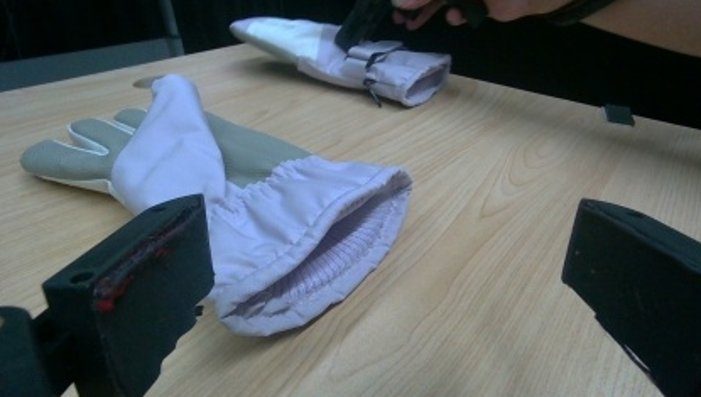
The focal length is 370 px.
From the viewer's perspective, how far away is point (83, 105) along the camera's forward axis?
353mm

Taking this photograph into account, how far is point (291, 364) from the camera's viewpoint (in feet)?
0.448

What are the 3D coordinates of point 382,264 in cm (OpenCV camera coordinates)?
(1.6, 3.2, 17.9)

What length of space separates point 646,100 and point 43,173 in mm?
522

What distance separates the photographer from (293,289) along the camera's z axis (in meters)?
0.149

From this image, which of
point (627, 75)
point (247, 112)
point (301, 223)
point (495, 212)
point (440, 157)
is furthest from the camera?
point (627, 75)

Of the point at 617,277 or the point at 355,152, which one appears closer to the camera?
the point at 617,277

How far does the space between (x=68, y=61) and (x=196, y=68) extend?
4.191 ft

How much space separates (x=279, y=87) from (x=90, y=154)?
0.218 m

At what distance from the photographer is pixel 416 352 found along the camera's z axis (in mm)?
141

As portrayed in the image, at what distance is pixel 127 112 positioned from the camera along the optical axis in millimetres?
286

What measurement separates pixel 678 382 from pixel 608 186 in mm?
214

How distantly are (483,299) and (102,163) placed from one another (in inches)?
8.57

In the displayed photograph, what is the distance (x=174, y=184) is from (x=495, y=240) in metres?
0.166

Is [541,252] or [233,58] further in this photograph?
[233,58]

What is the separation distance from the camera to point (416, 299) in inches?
6.37

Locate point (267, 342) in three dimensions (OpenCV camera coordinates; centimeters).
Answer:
(-3.3, 5.7, 14.4)

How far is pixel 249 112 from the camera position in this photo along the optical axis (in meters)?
0.338

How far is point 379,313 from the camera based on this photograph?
0.510 ft

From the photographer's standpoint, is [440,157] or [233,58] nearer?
[440,157]

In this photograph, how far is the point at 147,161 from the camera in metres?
0.191

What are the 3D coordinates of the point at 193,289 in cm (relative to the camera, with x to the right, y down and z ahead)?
(-3.5, 2.1, 8.3)

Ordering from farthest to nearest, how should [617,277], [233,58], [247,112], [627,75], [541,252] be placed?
[233,58]
[627,75]
[247,112]
[541,252]
[617,277]
